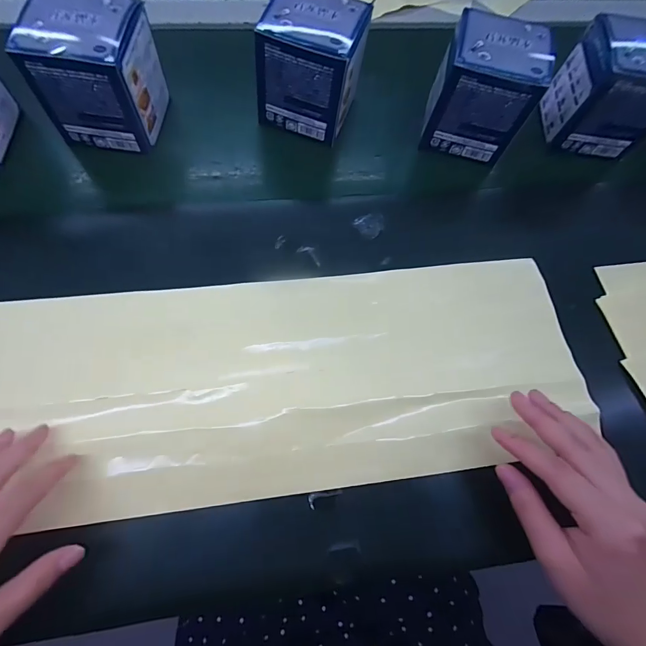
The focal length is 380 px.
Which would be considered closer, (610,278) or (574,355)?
(574,355)

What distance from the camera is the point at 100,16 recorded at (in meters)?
0.277

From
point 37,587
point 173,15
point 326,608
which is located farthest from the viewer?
point 173,15

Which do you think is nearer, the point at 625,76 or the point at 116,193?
the point at 625,76

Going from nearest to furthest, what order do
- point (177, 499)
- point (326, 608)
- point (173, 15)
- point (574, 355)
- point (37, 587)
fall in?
point (37, 587)
point (177, 499)
point (574, 355)
point (326, 608)
point (173, 15)

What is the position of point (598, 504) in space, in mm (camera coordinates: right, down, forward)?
(150, 99, 217)

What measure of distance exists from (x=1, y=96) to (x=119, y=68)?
0.140 metres

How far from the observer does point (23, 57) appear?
0.869ft

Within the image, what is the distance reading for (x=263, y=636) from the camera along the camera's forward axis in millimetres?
360

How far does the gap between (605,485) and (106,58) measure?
43.5 centimetres

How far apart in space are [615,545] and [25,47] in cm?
49.3

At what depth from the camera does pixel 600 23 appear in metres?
0.355

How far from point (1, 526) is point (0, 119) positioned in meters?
0.341

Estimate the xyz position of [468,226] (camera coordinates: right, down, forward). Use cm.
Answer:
(16.6, -11.1, 43.8)

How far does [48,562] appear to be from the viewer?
20.5 centimetres

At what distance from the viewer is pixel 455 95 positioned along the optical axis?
33.2cm

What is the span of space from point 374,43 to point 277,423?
0.385 m

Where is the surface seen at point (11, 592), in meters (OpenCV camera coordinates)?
(-0.158, 0.136, 0.189)

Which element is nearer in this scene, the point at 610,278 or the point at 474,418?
the point at 474,418

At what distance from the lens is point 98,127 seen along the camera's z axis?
12.69 inches

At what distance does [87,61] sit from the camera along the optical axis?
0.881ft

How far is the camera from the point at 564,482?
22.9 cm

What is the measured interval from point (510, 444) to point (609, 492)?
0.171 ft
